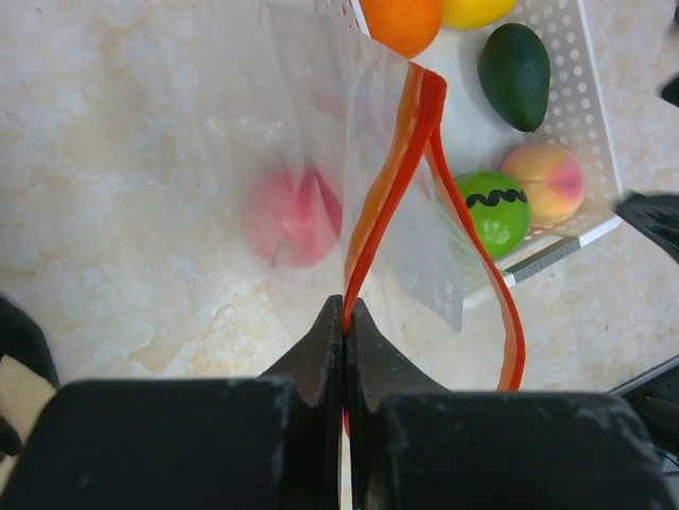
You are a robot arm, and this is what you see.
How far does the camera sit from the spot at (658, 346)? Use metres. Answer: 0.553m
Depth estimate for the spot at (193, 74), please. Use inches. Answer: 13.1in
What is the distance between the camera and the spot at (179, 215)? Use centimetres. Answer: 34.0cm
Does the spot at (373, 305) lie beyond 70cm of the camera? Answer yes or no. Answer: no
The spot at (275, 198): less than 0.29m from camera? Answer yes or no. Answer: no
